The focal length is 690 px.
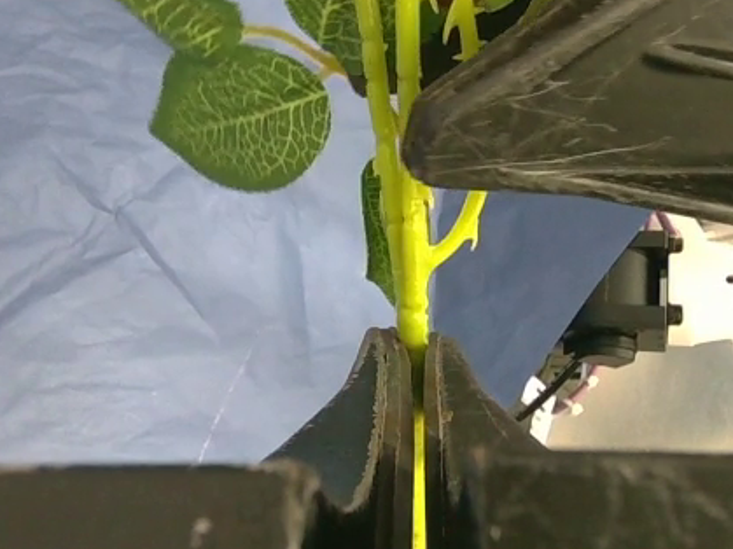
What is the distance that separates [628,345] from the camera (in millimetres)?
430

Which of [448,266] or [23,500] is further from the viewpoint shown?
[448,266]

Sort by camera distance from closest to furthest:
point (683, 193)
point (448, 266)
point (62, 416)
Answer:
point (683, 193)
point (62, 416)
point (448, 266)

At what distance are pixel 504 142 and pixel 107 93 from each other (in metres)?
0.335

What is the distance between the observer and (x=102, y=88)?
38.1cm

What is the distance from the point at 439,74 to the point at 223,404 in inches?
12.35

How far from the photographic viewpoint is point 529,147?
9.9 centimetres

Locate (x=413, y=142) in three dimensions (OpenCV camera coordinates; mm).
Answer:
(7, -19, 96)

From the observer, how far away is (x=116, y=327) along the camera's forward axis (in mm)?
369

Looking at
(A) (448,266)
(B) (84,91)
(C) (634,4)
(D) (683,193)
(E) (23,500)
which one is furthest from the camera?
(A) (448,266)

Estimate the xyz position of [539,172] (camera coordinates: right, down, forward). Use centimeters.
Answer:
(2.7, -1.6, 10.4)

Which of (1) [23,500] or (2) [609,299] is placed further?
(2) [609,299]

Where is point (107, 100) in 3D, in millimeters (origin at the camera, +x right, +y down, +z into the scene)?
(-139, -94, 381)

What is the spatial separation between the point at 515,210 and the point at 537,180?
370mm

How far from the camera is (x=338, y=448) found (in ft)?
0.271

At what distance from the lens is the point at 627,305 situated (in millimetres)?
422

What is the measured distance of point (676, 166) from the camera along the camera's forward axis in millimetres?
111

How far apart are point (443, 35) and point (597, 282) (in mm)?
336

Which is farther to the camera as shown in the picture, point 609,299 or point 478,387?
point 609,299

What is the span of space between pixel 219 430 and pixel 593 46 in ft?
1.129

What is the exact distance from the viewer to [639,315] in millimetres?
417

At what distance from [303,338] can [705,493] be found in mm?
406

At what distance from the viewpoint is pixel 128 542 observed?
33mm
